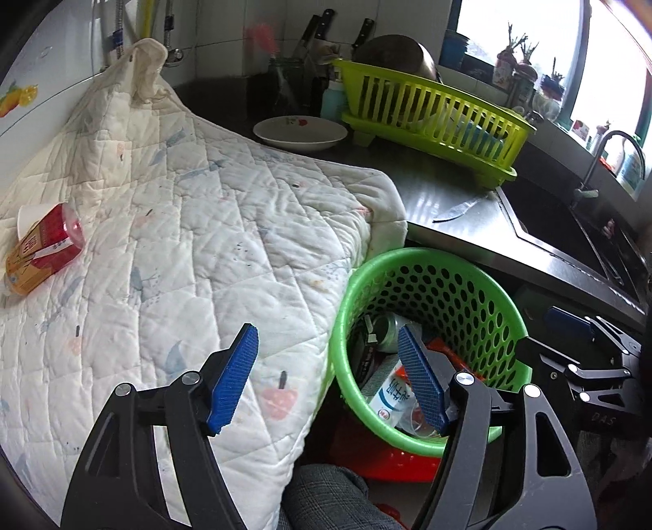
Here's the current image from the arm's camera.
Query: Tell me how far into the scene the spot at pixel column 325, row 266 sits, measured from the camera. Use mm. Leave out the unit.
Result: 243
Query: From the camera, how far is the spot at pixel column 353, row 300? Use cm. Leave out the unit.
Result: 27.9
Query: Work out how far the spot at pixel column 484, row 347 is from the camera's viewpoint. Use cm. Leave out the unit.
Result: 31.9
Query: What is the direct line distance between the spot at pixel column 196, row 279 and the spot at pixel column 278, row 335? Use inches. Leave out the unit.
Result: 3.8
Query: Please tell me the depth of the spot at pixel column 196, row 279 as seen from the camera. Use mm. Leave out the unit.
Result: 214
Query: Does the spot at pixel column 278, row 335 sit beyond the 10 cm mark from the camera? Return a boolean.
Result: true
